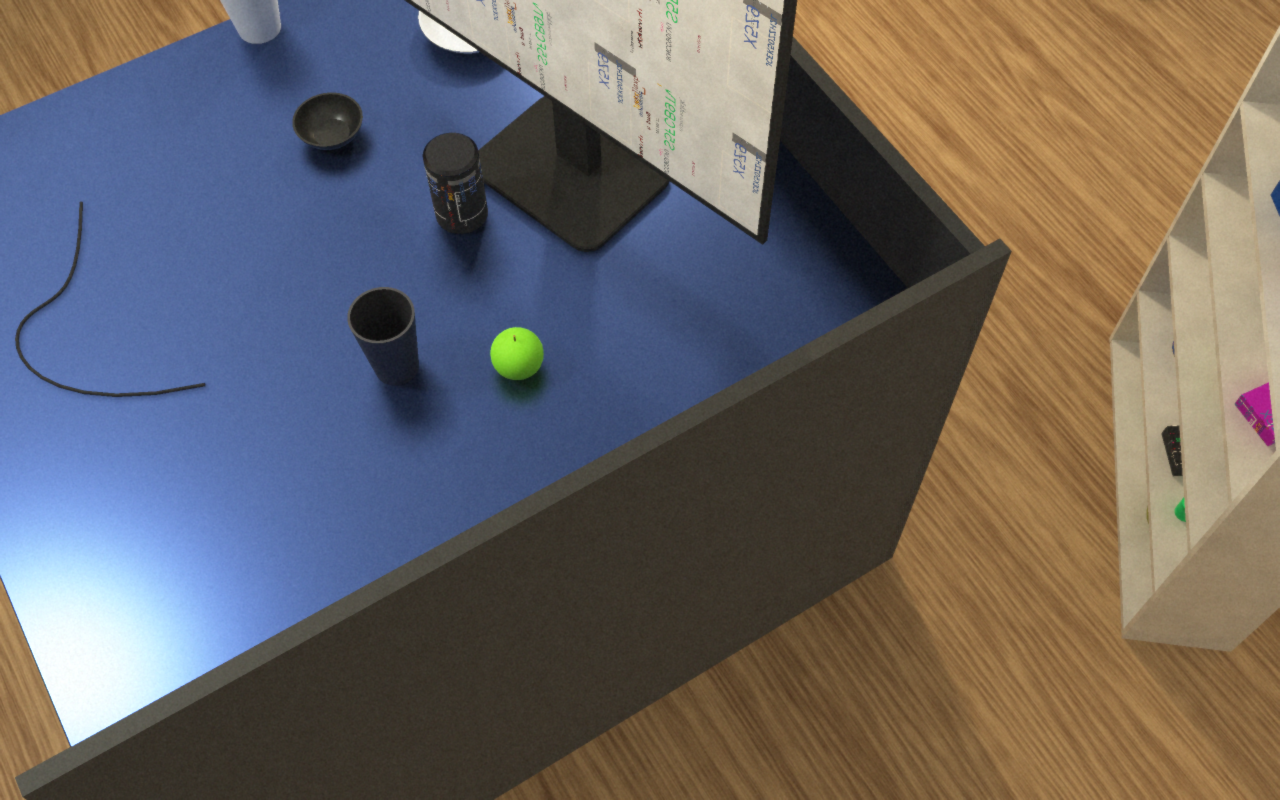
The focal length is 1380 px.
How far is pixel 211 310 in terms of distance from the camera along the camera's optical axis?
5.457 feet

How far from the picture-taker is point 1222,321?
186.0cm

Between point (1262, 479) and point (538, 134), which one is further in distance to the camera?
point (538, 134)

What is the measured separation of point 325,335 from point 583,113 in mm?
406

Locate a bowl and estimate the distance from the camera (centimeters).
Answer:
(327, 120), 180.5 centimeters

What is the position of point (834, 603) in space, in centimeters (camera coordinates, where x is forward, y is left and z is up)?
(215.5, -30.5, -31.9)

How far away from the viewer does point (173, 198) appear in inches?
68.81

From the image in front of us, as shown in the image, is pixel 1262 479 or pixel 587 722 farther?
pixel 587 722

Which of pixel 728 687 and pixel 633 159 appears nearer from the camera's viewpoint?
pixel 633 159

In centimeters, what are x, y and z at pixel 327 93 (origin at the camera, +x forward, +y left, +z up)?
(179.3, 40.8, 40.0)

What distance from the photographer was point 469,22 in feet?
5.47

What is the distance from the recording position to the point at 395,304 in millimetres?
1562

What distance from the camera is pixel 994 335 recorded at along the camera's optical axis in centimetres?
239.9

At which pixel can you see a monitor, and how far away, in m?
(637, 94), 1.516 m

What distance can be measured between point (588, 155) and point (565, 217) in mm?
82

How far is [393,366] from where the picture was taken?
156.4 cm

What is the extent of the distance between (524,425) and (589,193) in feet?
1.10

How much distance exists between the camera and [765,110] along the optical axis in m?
1.37

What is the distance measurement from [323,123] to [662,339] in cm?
55.3
